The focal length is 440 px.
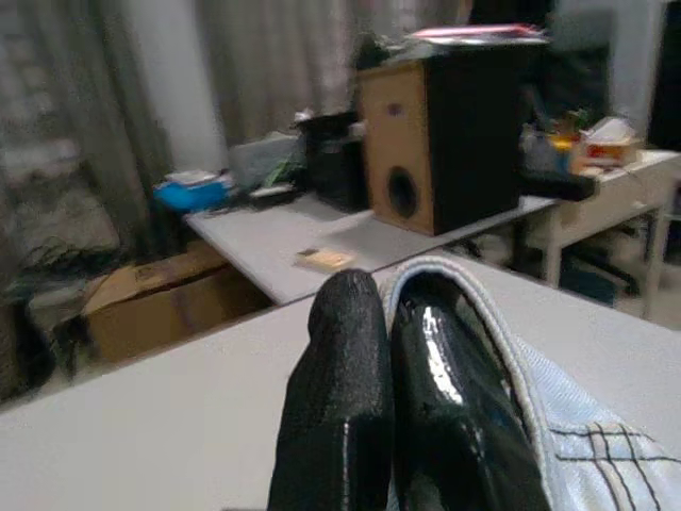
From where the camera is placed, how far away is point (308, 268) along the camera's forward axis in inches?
31.90

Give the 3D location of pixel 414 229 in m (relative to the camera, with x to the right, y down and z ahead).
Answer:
(0.148, -0.060, 0.905)

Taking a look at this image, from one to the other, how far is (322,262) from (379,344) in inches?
28.58

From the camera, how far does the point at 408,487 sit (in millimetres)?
64

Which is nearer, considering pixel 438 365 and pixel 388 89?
pixel 438 365

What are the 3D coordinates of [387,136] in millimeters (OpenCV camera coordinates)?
(92, -252, 895)

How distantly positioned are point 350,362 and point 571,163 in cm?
115.7

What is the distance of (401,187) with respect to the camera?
0.910 m

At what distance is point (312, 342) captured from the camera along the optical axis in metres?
0.073

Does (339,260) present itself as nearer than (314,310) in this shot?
No

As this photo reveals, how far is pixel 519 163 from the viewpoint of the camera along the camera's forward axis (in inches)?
36.20

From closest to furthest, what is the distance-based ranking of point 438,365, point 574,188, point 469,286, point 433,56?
point 438,365, point 469,286, point 433,56, point 574,188

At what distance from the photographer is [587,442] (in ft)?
0.328

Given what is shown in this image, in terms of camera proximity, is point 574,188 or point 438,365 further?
point 574,188

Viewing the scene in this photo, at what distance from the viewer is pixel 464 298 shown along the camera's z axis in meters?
0.088

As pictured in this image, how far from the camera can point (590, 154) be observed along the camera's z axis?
45.63 inches

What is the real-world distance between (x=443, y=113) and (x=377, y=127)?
0.542 ft

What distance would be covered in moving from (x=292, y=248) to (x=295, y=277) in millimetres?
138

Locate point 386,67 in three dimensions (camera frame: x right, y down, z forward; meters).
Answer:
(0.085, -0.373, 0.840)

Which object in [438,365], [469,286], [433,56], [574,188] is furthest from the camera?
[574,188]

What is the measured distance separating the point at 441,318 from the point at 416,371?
0.037 feet

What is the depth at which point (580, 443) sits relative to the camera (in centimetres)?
9.9

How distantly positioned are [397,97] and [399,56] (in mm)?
109
